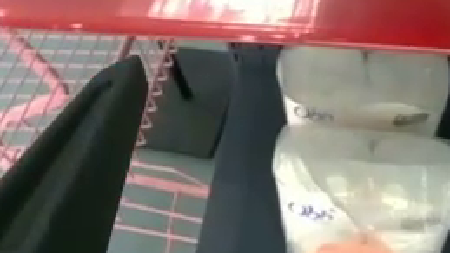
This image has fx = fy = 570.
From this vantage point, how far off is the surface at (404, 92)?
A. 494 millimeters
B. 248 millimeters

A.

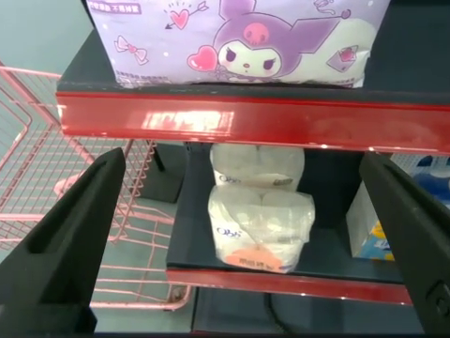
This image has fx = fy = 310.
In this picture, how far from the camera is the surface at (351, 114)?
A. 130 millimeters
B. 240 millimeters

B.

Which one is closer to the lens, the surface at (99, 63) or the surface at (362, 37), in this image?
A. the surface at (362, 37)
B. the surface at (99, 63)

A.

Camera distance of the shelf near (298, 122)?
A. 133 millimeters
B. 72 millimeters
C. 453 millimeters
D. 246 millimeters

D.

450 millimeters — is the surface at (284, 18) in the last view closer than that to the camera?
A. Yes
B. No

A.

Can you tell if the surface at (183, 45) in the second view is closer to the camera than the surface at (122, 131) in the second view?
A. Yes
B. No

A.

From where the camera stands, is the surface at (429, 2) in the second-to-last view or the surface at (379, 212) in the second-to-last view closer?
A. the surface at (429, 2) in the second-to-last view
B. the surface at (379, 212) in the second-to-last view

A.

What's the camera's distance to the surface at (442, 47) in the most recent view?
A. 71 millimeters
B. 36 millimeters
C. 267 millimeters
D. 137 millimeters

C.

